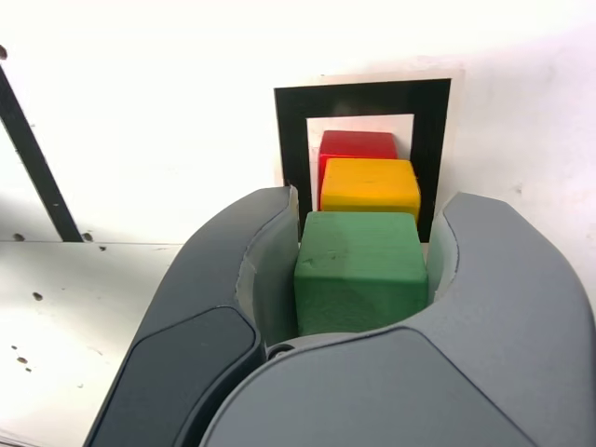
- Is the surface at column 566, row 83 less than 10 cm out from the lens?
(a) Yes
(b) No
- (b)
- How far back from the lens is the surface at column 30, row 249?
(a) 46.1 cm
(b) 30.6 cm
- (b)
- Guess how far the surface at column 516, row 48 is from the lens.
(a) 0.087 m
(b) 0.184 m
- (b)
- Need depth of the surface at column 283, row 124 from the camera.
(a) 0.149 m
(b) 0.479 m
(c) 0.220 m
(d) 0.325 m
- (c)
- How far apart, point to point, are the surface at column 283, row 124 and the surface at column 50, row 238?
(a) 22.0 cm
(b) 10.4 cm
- (a)
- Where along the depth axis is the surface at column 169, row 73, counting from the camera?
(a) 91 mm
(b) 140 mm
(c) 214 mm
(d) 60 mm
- (c)
